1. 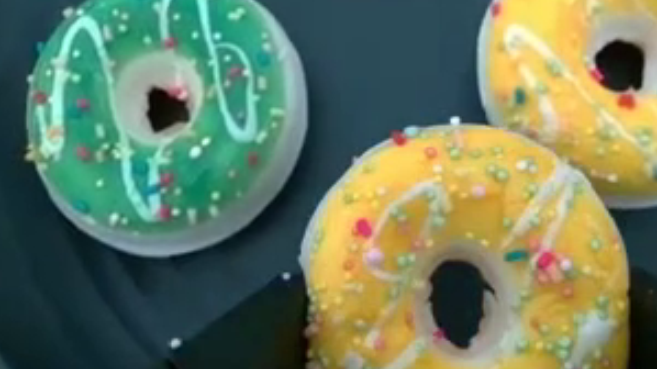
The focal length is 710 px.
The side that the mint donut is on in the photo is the left.
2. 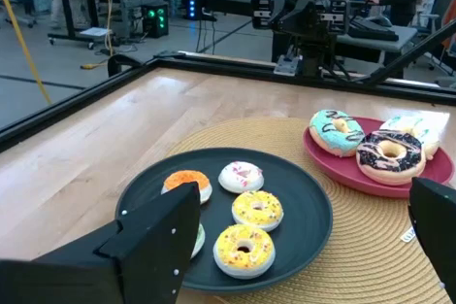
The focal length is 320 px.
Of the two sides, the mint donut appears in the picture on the right.
